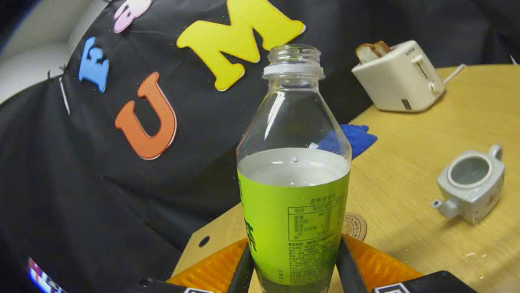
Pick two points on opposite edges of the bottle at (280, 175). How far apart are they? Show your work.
Physical size: about 5.1 cm
Endpoints: (238, 175), (348, 175)
Size in pixels = 348 - 238 = 110 px
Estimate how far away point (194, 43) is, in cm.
48.9
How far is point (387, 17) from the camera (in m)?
0.458
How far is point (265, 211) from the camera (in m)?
0.090
